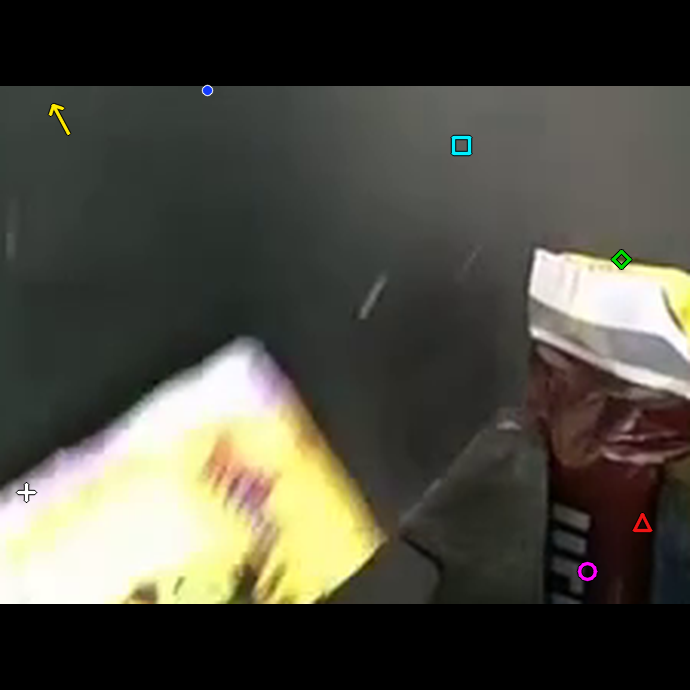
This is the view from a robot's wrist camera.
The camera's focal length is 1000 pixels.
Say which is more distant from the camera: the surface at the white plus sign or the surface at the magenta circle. the surface at the white plus sign
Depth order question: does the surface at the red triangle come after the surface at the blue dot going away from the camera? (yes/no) no
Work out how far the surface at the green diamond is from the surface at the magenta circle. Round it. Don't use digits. nine centimetres
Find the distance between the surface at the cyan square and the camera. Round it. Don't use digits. seventeen centimetres
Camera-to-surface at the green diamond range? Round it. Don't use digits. seventeen centimetres
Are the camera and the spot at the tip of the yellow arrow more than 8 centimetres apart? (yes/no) yes
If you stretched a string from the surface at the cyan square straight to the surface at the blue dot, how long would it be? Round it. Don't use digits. four centimetres
